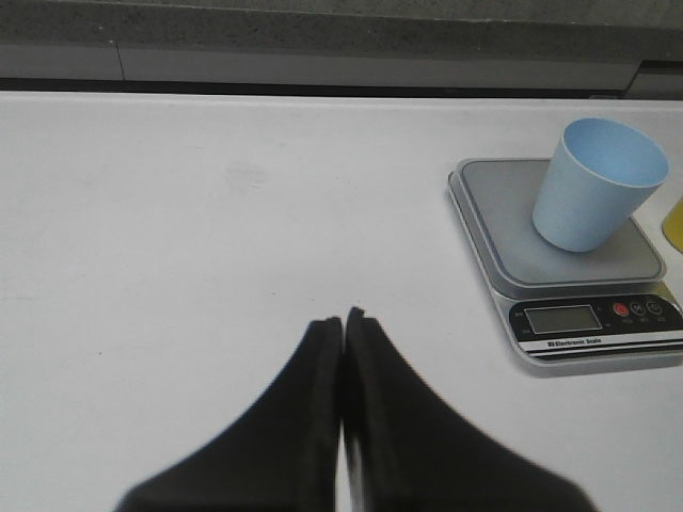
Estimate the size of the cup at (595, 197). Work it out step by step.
Physical span: about 10.0 cm
Opposite edges: (572, 250), (627, 125)
Span in the image = sqrt((627 - 572)^2 + (250 - 125)^2) = 137 px
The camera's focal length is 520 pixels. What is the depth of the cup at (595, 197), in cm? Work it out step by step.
Distance from the camera = focal length * physical span / span in the image = 520 * 10.0 / 137 = 38.0 cm
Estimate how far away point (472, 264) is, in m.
0.443
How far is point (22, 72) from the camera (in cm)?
53.0
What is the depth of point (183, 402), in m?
0.338
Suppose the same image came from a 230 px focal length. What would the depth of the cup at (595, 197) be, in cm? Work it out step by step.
Distance from the camera = focal length * physical span / span in the image = 230 * 10.0 / 137 = 16.8 cm
